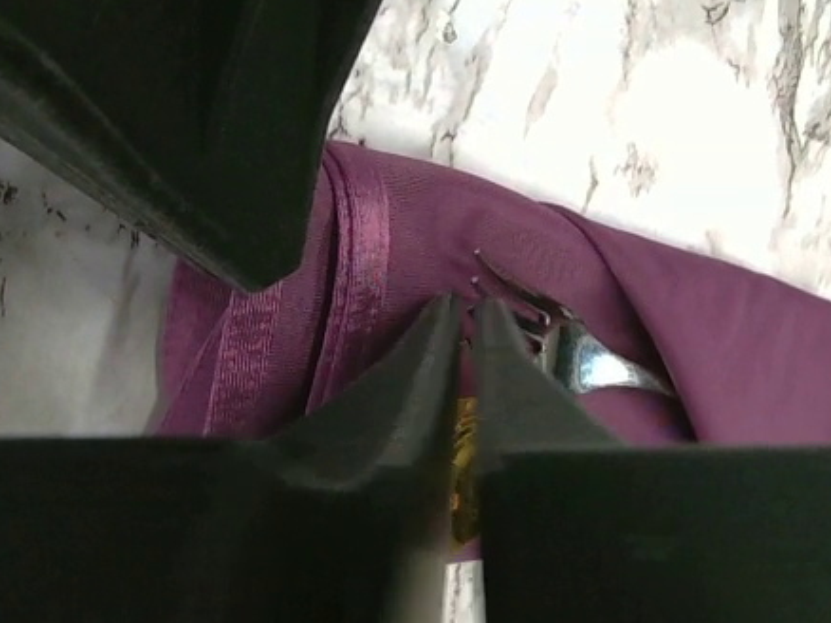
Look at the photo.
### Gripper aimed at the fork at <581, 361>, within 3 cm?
no

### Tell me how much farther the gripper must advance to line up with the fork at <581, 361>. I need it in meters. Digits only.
0.013

